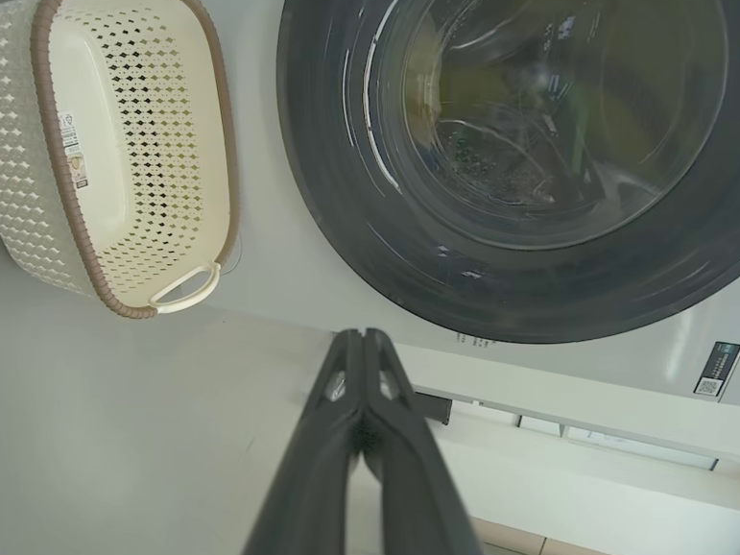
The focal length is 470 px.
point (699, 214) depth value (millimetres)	403
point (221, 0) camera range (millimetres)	461
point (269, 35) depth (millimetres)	462
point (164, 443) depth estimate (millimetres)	757
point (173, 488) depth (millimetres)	793
